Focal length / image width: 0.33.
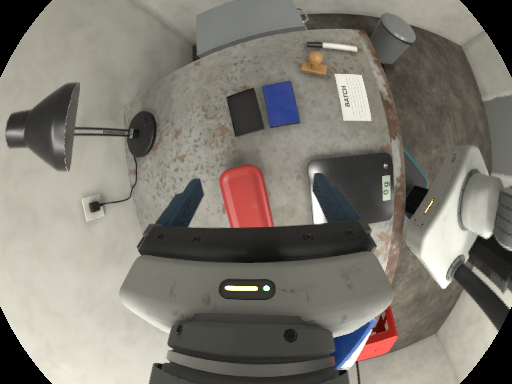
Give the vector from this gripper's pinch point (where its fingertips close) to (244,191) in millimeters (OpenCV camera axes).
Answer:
(-25, 7, 194)

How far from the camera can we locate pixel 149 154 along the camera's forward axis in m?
0.49

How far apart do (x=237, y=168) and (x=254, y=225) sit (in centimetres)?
12.9

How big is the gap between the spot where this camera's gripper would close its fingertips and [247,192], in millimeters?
194

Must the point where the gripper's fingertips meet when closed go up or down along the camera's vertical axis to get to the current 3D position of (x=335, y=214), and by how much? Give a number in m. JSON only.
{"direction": "down", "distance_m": 0.023}

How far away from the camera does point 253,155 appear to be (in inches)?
15.97

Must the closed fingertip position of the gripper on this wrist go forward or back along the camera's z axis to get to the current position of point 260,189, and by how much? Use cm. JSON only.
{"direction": "forward", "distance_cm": 18.1}

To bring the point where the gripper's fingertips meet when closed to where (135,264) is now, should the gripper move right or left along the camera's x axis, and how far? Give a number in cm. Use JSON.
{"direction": "left", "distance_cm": 5.4}

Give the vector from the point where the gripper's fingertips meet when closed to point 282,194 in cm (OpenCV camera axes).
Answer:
(6.3, 1.4, 24.2)

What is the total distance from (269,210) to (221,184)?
0.12 metres

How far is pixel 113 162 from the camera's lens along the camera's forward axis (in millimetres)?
504

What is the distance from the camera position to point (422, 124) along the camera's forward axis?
0.74 m

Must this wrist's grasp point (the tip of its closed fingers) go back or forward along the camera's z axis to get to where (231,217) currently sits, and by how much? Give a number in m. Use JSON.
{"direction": "forward", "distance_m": 0.209}

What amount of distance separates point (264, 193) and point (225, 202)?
0.09 m

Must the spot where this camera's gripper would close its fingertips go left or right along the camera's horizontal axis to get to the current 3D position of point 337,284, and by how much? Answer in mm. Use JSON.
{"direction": "right", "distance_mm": 27}

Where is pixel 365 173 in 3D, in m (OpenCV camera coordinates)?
(0.251, -0.042, 0.330)

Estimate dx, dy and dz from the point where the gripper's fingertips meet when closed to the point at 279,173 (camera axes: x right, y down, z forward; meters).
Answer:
(0.055, -0.036, 0.235)

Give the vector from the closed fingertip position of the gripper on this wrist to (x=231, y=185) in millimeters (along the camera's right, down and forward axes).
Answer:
(-54, -6, 199)

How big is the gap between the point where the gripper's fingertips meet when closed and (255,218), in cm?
21.0

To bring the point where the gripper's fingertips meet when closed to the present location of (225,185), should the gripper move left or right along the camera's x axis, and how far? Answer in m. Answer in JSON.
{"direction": "left", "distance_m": 0.067}
